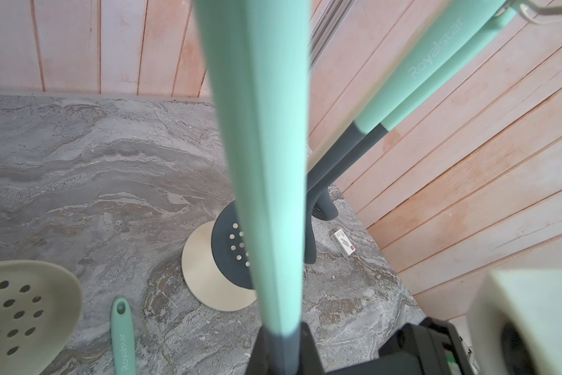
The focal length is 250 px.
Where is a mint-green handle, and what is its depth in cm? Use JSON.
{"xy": [477, 3], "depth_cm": 12.7}
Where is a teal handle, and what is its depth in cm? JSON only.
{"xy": [122, 323], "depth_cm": 28.7}
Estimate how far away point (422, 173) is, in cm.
60.3
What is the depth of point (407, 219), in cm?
64.6
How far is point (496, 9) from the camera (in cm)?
12.9
